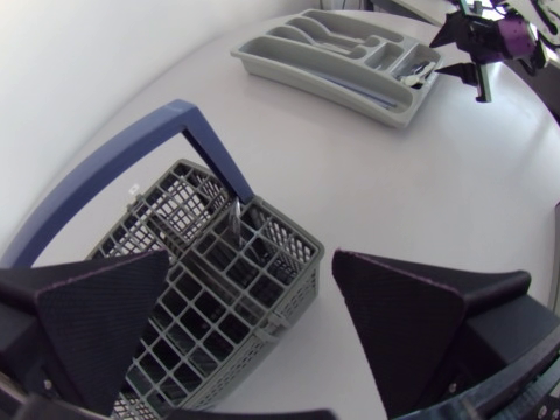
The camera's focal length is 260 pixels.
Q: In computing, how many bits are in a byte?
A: Eight bits
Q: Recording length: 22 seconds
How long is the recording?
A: The recording is 22 seconds long.
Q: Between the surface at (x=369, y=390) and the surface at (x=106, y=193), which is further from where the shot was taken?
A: the surface at (x=106, y=193)
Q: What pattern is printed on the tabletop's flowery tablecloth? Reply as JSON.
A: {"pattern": null, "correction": "There is no flowery tablecloth; the tabletop is plain and bare."}
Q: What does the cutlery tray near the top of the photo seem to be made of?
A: Plastic
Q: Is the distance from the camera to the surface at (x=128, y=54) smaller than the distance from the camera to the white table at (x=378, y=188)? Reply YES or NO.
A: NO
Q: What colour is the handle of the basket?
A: The basket's handle is blue.
